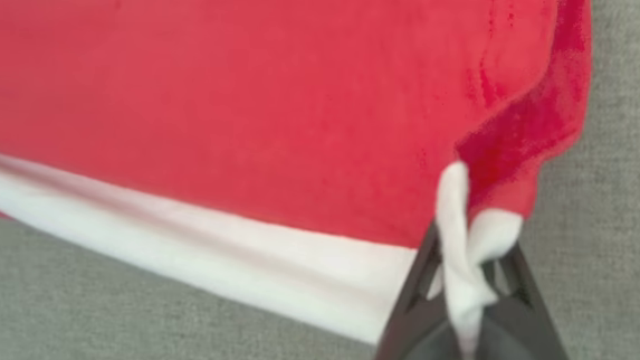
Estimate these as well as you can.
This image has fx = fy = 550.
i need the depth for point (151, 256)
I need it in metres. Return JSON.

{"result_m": 0.17}

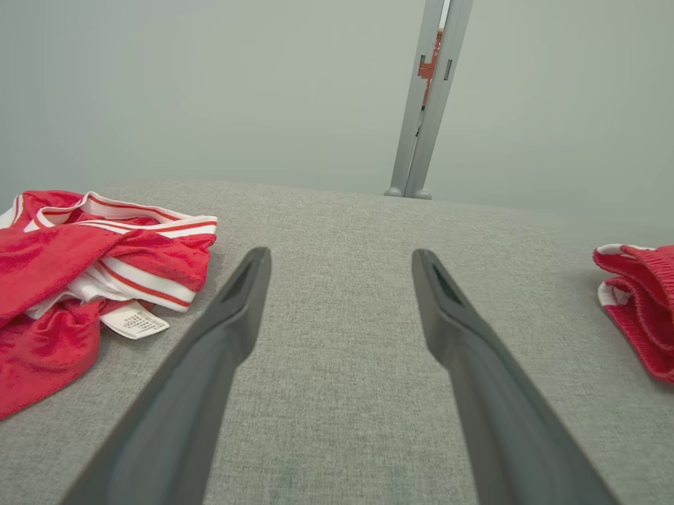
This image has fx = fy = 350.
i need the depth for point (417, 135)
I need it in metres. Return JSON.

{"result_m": 0.68}

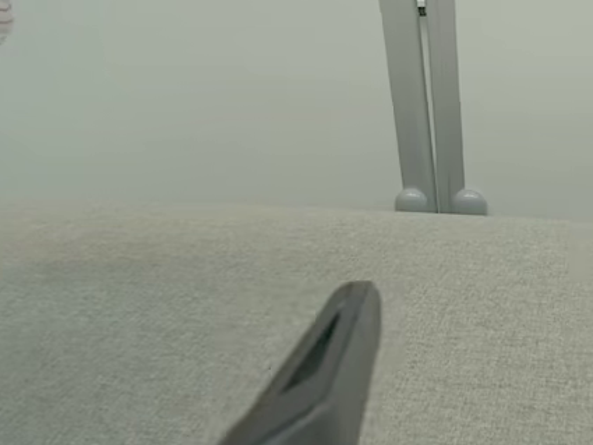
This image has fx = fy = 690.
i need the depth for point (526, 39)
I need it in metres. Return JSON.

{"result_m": 0.66}

